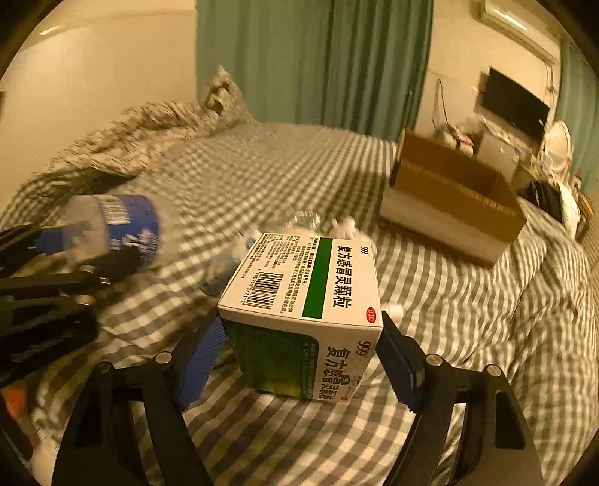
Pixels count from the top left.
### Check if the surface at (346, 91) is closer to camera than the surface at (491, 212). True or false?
False.

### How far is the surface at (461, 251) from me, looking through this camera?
About 0.279 m from the camera.

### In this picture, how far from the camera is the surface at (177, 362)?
0.068 m from the camera.

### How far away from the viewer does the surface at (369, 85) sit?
1.675 m, roughly.

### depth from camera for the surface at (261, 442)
That's 0.117 m.

